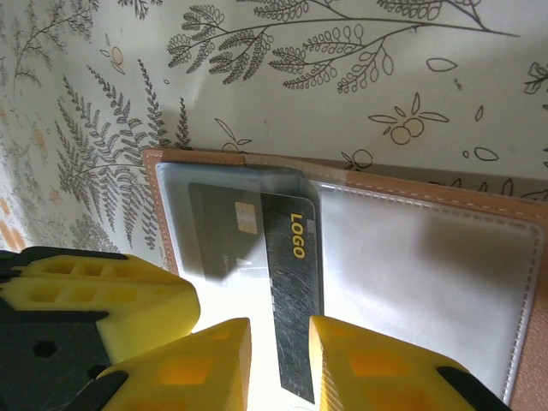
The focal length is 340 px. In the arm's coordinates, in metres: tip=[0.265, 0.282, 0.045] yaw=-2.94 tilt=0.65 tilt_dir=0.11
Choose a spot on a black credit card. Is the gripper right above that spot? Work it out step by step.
Black credit card: at (288, 216)
Spot straight below the gripper: (318, 294)
Error right in the image ≈ -0.011 m
Error up in the image ≈ 0.026 m
Image right, in the arm's axes = (cos(yaw), sin(yaw)) = (cos(-2.94), sin(-2.94)) = (-0.980, -0.200)
Image up, in the arm's axes = (-sin(yaw), cos(yaw)) = (0.200, -0.980)
Move = error right × image right + error up × image up = -0.011 × (-0.980, -0.200) + 0.026 × (0.200, -0.980) = (0.016, -0.023) m
Target = tip + move = (0.265, 0.282) + (0.016, -0.023) = (0.281, 0.259) m
Distance to move = √(0.016² + (-0.023)²) = 0.028 m
Lined up (within 0.02 m)? 0.028 ≥ 0.02, so no
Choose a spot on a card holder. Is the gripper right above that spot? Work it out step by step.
Card holder: at (437, 267)
Spot straight below the gripper: (318, 294)
Error right in the image ≈ 0.033 m
Error up in the image ≈ 0.023 m
Image right, in the arm's axes = (cos(yaw), sin(yaw)) = (cos(-2.94), sin(-2.94)) = (-0.980, -0.200)
Image up, in the arm's axes = (-sin(yaw), cos(yaw)) = (0.200, -0.980)
Move = error right × image right + error up × image up = 0.033 × (-0.980, -0.200) + 0.023 × (0.200, -0.980) = (-0.028, -0.029) m
Target = tip + move = (0.265, 0.282) + (-0.028, -0.029) = (0.237, 0.253) m
Distance to move = √((-0.028)² + (-0.029)²) = 0.040 m
Lined up (within 0.02 m)? 0.040 ≥ 0.02, so no
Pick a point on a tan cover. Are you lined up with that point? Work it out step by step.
Tan cover: at (529, 397)
Spot straight below the gripper: (318, 294)
Error right in the image ≈ 0.057 m
Error up in the image ≈ -0.004 m
Image right, in the arm's axes = (cos(yaw), sin(yaw)) = (cos(-2.94), sin(-2.94)) = (-0.980, -0.200)
Image up, in the arm's axes = (-sin(yaw), cos(yaw)) = (0.200, -0.980)
Move = error right × image right + error up × image up = 0.057 × (-0.980, -0.200) + (-0.004) × (0.200, -0.980) = (-0.057, -0.007) m
Target = tip + move = (0.265, 0.282) + (-0.057, -0.007) = (0.208, 0.275) m
Distance to move = √((-0.057)² + (-0.007)²) = 0.057 m
Lined up (within 0.02 m)? 0.057 ≥ 0.02, so no
